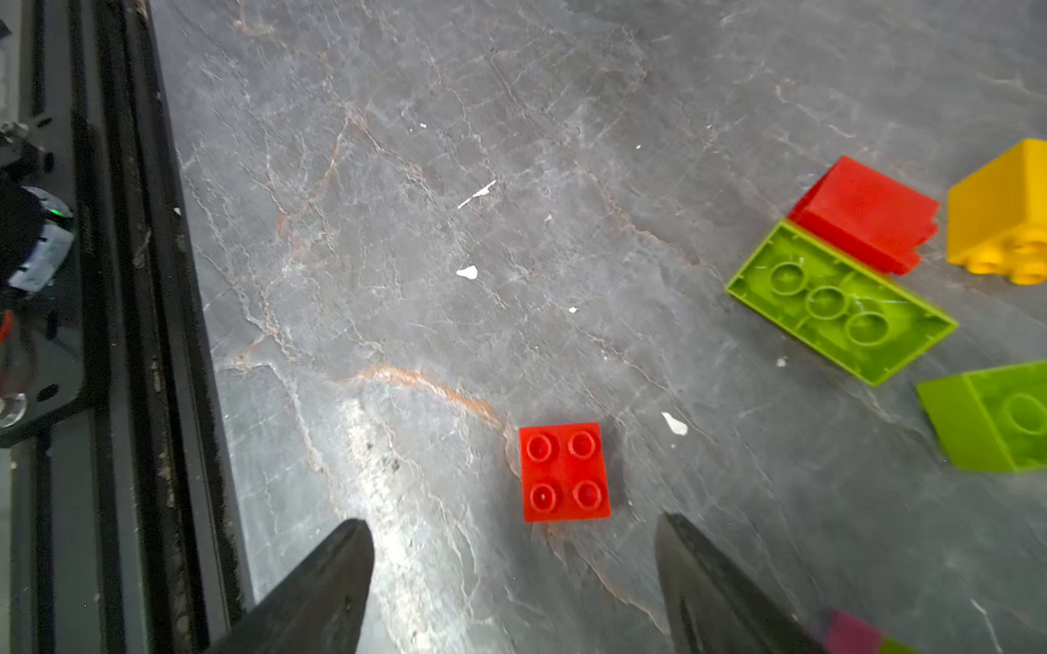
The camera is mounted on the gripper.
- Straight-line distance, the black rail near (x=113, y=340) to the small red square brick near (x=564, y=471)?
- 23.9 cm
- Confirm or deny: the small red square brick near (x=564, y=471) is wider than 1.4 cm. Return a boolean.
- true
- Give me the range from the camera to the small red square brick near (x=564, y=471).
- 13.8 cm
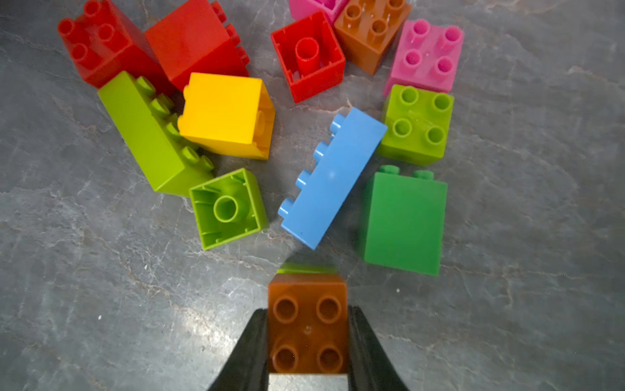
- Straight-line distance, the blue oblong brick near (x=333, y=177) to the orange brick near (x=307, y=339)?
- 6.2 cm
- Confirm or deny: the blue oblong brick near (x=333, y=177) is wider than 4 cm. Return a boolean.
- false
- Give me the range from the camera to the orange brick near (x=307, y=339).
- 8.0 cm
